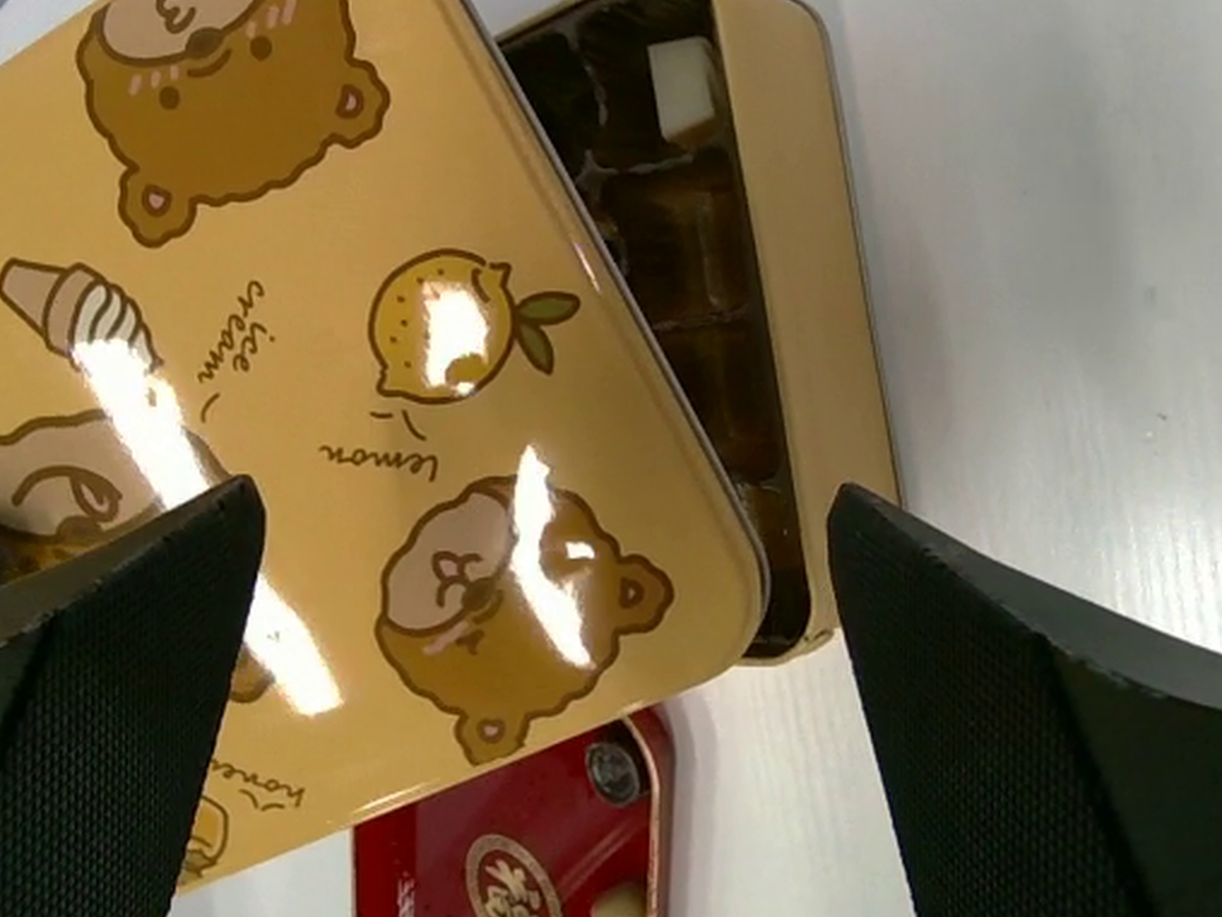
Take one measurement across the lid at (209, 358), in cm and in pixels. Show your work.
Real size ≈ 17.8 cm
Edges: (31, 48), (452, 781)
Size in pixels = √((452 - 31)² + (781 - 48)²) = 845 px
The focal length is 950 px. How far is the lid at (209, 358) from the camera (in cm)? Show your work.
Depth = focal length × real size / size in pixels = 950 × 17.8 / 845 = 20.0 cm
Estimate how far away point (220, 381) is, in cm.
19.8
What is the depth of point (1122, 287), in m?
0.224
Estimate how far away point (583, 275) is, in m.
0.181
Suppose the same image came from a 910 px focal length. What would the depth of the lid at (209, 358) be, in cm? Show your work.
Depth = focal length × real size / size in pixels = 910 × 17.8 / 845 = 19.2 cm
